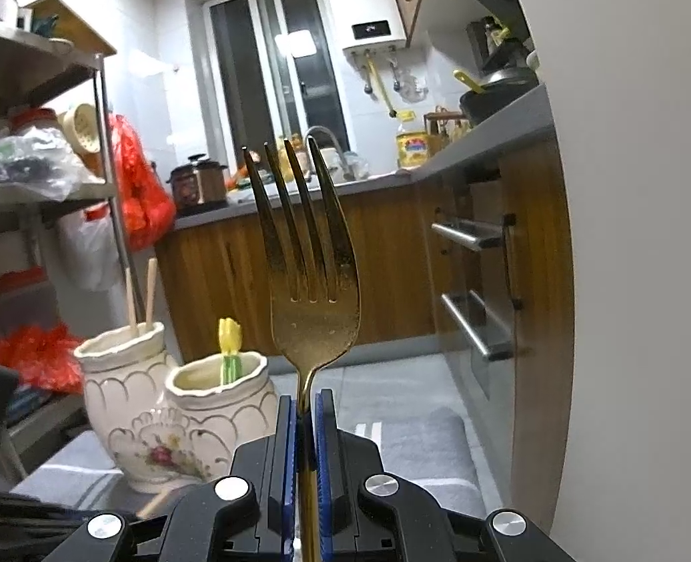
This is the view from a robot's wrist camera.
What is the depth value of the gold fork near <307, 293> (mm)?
113 mm.

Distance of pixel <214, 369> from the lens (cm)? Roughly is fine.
33 cm.

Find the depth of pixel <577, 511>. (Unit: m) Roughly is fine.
0.20 m.

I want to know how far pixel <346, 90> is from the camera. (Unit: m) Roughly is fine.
2.13 m.

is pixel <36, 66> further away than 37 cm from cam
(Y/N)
Y.

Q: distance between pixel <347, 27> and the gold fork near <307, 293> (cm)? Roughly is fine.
222 cm.

